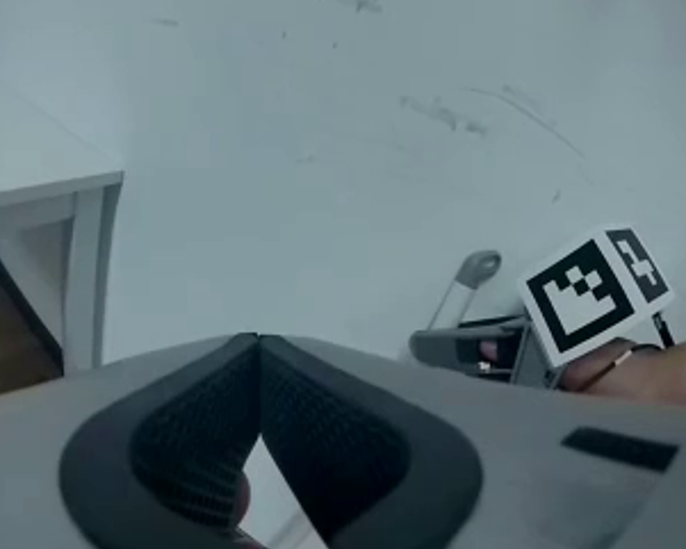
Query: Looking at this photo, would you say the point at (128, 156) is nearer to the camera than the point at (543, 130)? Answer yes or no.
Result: no
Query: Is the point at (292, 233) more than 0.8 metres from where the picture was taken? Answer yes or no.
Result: no
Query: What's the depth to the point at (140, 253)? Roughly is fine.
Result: In this image, the depth of the point at (140, 253) is roughly 0.52 metres.
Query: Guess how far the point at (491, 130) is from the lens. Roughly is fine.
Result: The distance between the lens and the point at (491, 130) is 0.29 metres.
